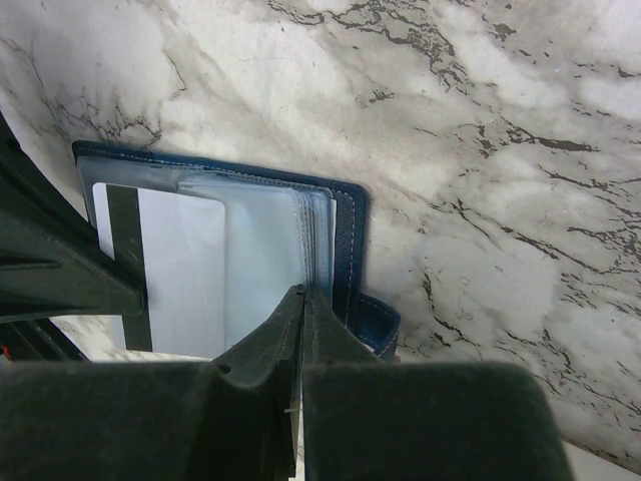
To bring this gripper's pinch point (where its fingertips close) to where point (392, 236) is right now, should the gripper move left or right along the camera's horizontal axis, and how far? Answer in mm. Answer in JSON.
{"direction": "right", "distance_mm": 29}

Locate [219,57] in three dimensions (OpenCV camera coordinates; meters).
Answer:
(-0.038, -0.068, 0.143)

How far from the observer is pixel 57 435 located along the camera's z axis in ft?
0.098

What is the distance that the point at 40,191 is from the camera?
0.517ft

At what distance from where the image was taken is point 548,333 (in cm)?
12.0

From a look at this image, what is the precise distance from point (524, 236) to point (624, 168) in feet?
0.095

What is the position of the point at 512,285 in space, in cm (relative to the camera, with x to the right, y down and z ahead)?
(5.8, 1.3, 12.0)

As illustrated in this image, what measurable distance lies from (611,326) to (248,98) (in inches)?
5.41

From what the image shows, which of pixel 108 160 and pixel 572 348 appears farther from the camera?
pixel 108 160

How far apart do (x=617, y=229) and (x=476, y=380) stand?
9.5 cm

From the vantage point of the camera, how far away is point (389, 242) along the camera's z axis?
0.446ft

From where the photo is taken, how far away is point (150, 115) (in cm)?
17.2

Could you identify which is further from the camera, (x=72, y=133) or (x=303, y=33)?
(x=72, y=133)

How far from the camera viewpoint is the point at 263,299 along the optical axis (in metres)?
0.163

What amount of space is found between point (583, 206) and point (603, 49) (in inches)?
1.49

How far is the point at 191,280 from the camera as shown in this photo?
0.570 ft

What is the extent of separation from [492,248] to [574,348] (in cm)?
3.9

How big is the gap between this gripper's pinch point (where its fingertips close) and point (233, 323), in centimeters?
4.8

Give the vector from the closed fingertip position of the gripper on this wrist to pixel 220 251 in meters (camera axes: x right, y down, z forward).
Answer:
(-0.037, -0.016, 0.015)

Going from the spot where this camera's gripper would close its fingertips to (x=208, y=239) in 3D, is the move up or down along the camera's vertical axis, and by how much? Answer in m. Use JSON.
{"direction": "up", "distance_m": 0.021}

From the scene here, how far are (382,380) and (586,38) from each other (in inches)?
3.95

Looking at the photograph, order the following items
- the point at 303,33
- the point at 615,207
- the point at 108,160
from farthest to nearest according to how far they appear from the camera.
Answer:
the point at 108,160
the point at 303,33
the point at 615,207

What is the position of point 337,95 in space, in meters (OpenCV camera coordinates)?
(0.004, -0.047, 0.126)

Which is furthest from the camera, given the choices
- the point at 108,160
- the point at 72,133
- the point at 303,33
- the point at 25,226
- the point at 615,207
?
the point at 72,133

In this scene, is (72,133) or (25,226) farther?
(72,133)

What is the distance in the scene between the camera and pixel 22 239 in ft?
0.494

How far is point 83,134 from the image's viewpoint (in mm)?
203
